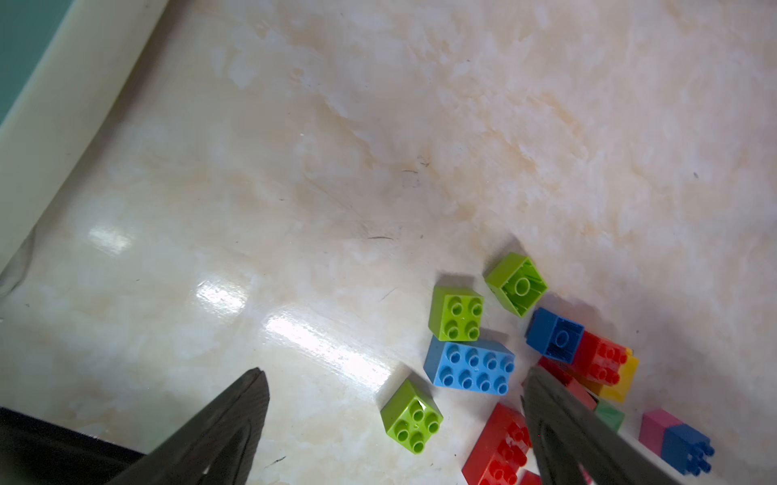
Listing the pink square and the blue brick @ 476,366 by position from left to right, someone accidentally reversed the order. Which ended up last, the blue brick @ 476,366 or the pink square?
the blue brick
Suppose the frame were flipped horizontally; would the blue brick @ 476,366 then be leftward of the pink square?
no
